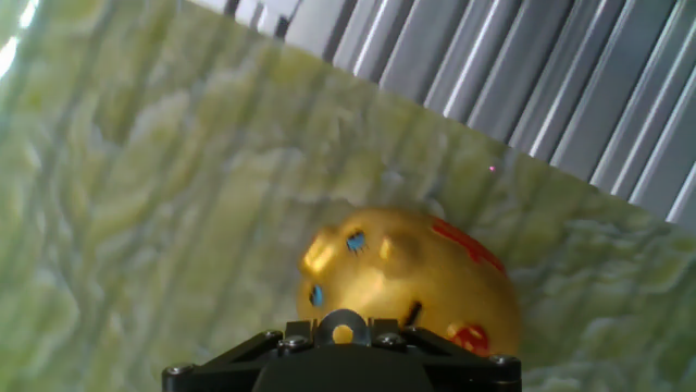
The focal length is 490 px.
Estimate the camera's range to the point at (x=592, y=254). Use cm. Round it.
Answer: 41 centimeters.
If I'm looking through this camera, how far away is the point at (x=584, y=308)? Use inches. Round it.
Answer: 17 inches.
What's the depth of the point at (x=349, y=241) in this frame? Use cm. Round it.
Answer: 32 centimeters.
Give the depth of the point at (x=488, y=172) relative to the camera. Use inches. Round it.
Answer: 16 inches.
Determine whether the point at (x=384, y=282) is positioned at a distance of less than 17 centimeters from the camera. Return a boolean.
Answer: False
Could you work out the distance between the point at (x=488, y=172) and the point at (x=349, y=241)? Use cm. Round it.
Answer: 15 centimeters.
